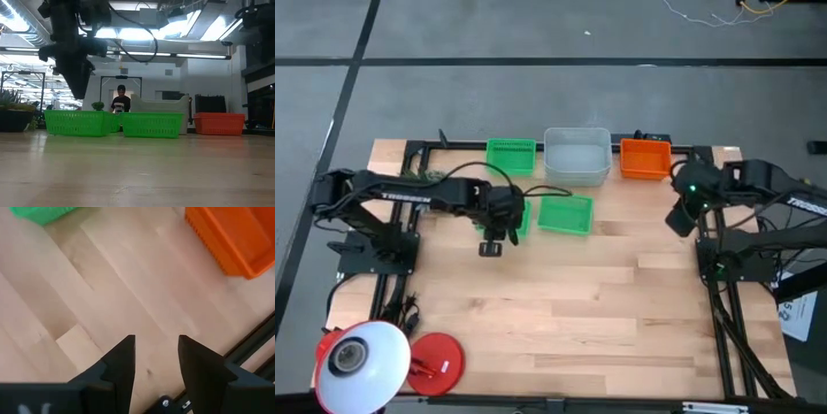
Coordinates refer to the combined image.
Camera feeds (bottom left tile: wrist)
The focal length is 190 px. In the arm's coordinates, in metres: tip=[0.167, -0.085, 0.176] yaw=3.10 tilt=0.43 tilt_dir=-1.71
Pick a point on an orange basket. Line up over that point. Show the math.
Orange basket: pixel (250, 236)
Where the gripper would land: (141, 331)
Offset right in the image ≈ 0.181 m
Offset up in the image ≈ 0.161 m
Image right, in the arm's axes = (cos(yaw), sin(yaw)) = (cos(3.10), sin(3.10)) = (-0.999, 0.042)
Image up, in the arm's axes = (-sin(yaw), cos(yaw)) = (-0.042, -0.999)
Move = offset right * image right + offset up * image up = 0.181 * (-0.999, 0.042) + 0.161 * (-0.042, -0.999) = (-0.188, -0.153) m
New position = tip + move = (0.167, -0.085) + (-0.188, -0.153) = (-0.021, -0.238) m
Distance to move = sqrt((-0.188)^2 + (-0.153)^2) = 0.242 m
Lined up already (within 0.02 m)? 0.242 >= 0.02, so no
